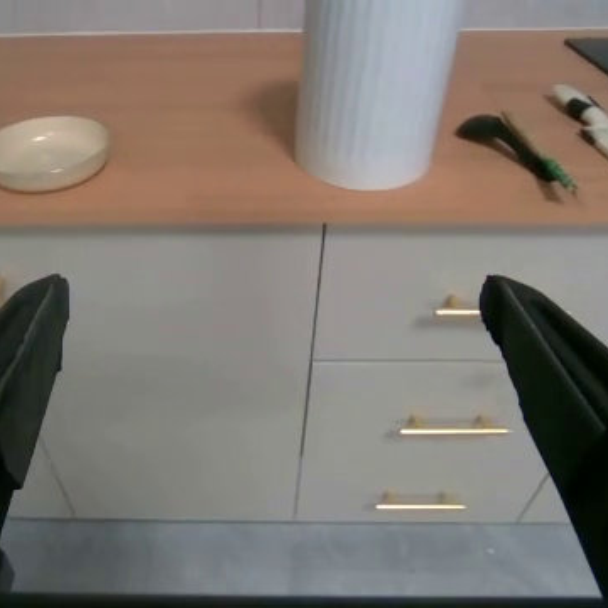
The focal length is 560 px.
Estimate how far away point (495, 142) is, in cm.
58.5
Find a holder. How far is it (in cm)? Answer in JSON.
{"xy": [374, 88], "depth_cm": 45.8}
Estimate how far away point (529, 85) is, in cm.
70.8
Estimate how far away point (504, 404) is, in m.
0.716
